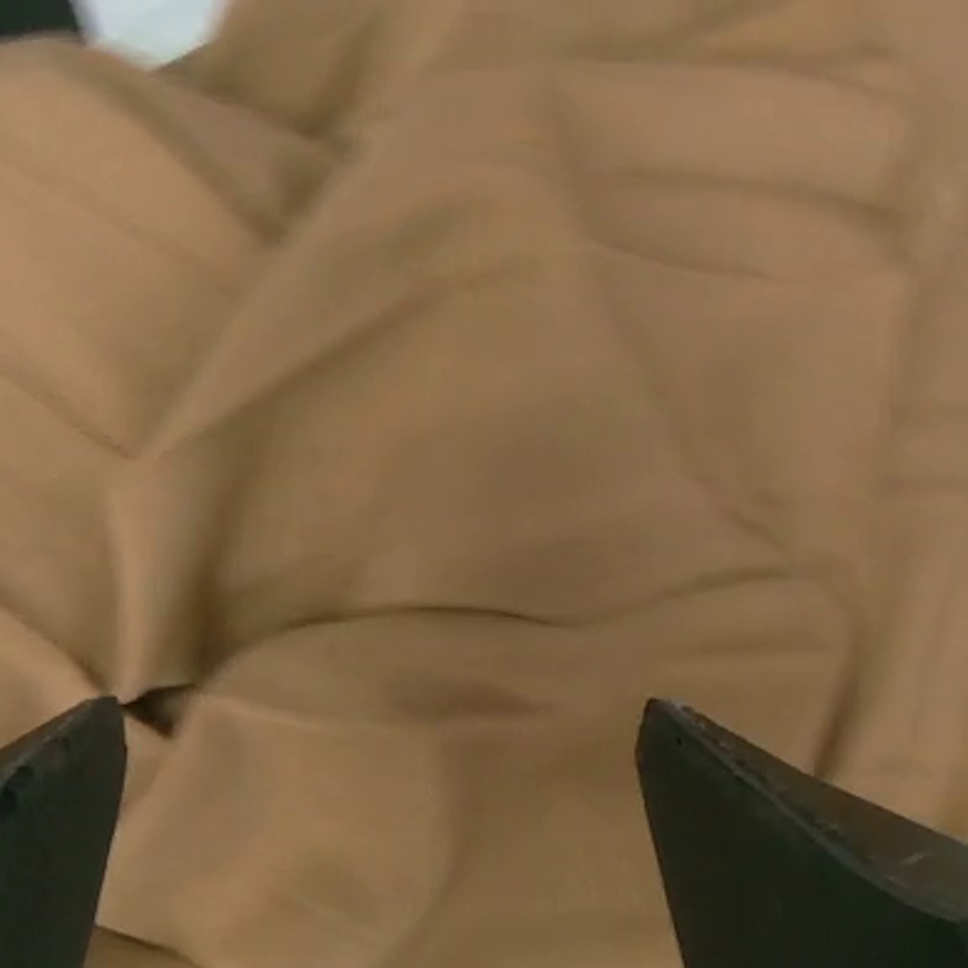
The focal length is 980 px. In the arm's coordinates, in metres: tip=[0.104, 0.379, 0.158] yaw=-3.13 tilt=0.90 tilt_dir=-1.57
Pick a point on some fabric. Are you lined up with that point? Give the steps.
Fabric: pixel (389, 391)
Spot straight below the gripper: (380, 678)
Gap right in the image ~ 0.003 m
Gap up in the image ~ 0.071 m
Image right, in the arm's axes = (cos(yaw), sin(yaw)) = (cos(-3.13), sin(-3.13)) = (-1.000, -0.012)
Image up, in the arm's axes = (-sin(yaw), cos(yaw)) = (0.012, -1.000)
Move = gap right * image right + gap up * image up = 0.003 * (-1.000, -0.012) + 0.071 * (0.012, -1.000) = (-0.002, -0.071) m
Target = tip + move = (0.104, 0.379) + (-0.002, -0.071) = (0.102, 0.308) m
Length of the move = sqrt((-0.002)**2 + (-0.071)**2) = 0.071 m
Lined up (within 0.02 m)? 0.071 >= 0.02, so no
